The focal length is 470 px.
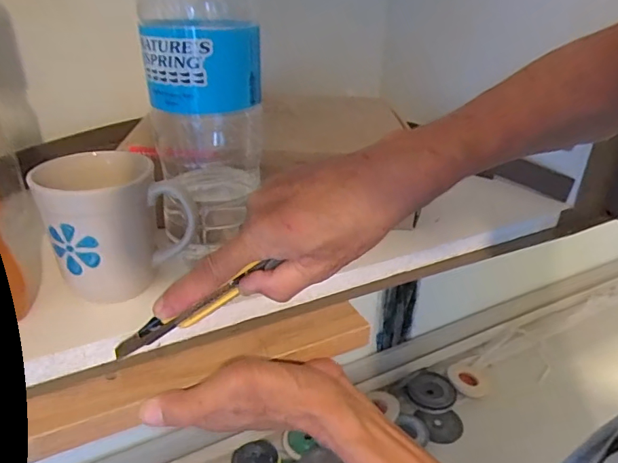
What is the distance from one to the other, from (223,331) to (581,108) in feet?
0.935

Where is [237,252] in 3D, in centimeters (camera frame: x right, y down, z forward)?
(-4.2, 1.3, 27.3)

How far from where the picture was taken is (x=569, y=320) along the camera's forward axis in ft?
4.261

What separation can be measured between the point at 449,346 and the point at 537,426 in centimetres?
25.3

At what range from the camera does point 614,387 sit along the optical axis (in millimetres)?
1107

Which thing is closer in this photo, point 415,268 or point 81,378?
point 81,378

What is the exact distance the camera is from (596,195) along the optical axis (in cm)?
48.9

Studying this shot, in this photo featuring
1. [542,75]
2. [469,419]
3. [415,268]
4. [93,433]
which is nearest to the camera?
[93,433]

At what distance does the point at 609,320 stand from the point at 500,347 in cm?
39.1

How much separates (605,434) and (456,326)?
748 millimetres

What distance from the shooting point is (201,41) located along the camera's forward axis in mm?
276

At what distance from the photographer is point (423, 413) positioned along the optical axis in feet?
3.290

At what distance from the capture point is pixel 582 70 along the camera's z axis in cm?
30.6

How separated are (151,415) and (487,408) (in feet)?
3.024

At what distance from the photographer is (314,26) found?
75.7 cm

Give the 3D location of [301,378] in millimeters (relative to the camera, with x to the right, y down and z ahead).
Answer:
(-5, 93, 296)

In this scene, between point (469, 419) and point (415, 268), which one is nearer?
point (415, 268)

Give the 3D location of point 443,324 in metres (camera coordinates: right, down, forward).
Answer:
(0.336, 0.232, 1.166)

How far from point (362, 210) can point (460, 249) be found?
202 mm

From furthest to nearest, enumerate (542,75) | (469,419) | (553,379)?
(553,379) > (469,419) > (542,75)

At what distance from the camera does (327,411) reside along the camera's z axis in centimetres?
28.5

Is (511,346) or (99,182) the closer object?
(99,182)

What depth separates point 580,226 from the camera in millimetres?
488
